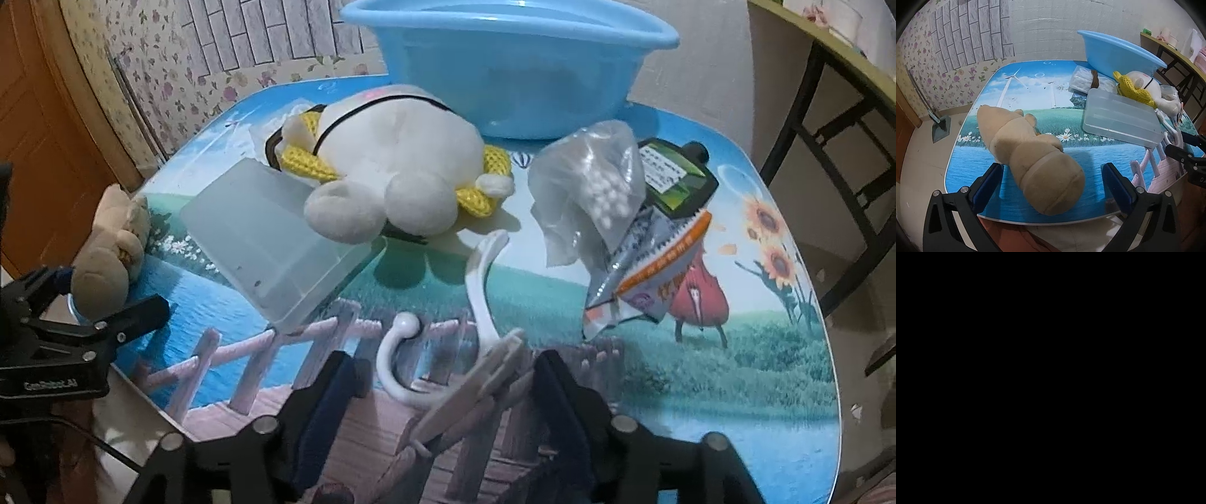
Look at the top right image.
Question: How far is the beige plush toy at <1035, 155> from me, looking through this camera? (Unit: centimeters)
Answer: 7.7 centimetres

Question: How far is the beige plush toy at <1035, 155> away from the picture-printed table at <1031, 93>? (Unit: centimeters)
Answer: 14.0 centimetres

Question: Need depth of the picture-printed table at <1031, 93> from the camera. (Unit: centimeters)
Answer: 19.2 centimetres

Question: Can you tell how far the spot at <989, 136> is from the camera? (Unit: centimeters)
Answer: 9.3 centimetres

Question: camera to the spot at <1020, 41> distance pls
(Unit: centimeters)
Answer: 55.6 centimetres

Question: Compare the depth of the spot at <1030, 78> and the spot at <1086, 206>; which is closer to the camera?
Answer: the spot at <1086, 206>

